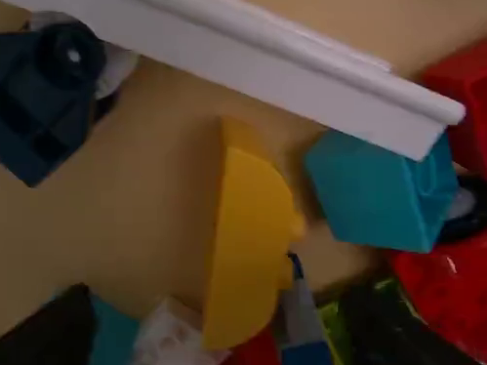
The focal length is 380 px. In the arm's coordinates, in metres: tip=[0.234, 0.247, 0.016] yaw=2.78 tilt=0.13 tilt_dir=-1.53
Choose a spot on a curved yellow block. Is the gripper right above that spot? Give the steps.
Curved yellow block: pixel (248, 242)
Where the gripper would land: (222, 275)
Gap right in the picture ~ 0.007 m
Gap up in the picture ~ 0.010 m
Picture right, in the arm's axes = (cos(yaw), sin(yaw)) = (cos(2.78), sin(2.78)) = (-0.935, 0.354)
Picture up, in the arm's axes = (-sin(yaw), cos(yaw)) = (-0.354, -0.935)
Move = gap right * picture right + gap up * picture up = 0.007 * (-0.935, 0.354) + 0.010 * (-0.354, -0.935) = (-0.010, -0.007) m
Target = tip + move = (0.234, 0.247) + (-0.010, -0.007) = (0.224, 0.240) m
Distance to move = sqrt((-0.010)**2 + (-0.007)**2) = 0.012 m
Lined up (within 0.02 m)? 0.012 < 0.02, so yes
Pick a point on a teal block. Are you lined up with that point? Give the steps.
Teal block: pixel (371, 187)
Where the gripper would land: (222, 275)
Gap right in the picture ~ 0.041 m
Gap up in the picture ~ 0.022 m
Picture right, in the arm's axes = (cos(yaw), sin(yaw)) = (cos(2.78), sin(2.78)) = (-0.935, 0.354)
Picture up, in the arm's axes = (-sin(yaw), cos(yaw)) = (-0.354, -0.935)
Move = gap right * picture right + gap up * picture up = 0.041 * (-0.935, 0.354) + 0.022 * (-0.354, -0.935) = (-0.046, -0.006) m
Target = tip + move = (0.234, 0.247) + (-0.046, -0.006) = (0.188, 0.241) m
Distance to move = sqrt((-0.046)**2 + (-0.006)**2) = 0.046 m
Lined up (within 0.02 m)? 0.046 >= 0.02, so no
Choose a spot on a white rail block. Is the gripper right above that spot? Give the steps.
White rail block: pixel (210, 35)
Where the gripper would land: (222, 275)
Gap right in the picture ~ -0.001 m
Gap up in the picture ~ 0.063 m
Picture right, in the arm's axes = (cos(yaw), sin(yaw)) = (cos(2.78), sin(2.78)) = (-0.935, 0.354)
Picture up, in the arm's axes = (-sin(yaw), cos(yaw)) = (-0.354, -0.935)
Move = gap right * picture right + gap up * picture up = -0.001 * (-0.935, 0.354) + 0.063 * (-0.354, -0.935) = (-0.021, -0.059) m
Target = tip + move = (0.234, 0.247) + (-0.021, -0.059) = (0.213, 0.188) m
Distance to move = sqrt((-0.021)**2 + (-0.059)**2) = 0.063 m
Lined up (within 0.02 m)? 0.063 >= 0.02, so no
